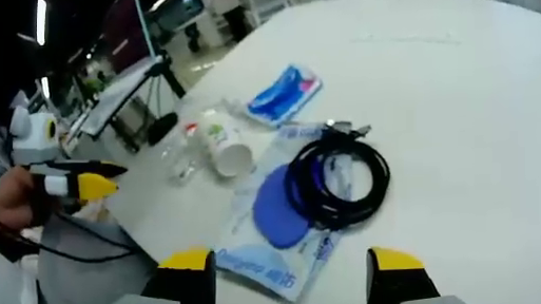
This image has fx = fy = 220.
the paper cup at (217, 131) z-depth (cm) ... 29.2
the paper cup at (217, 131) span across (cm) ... 4.5
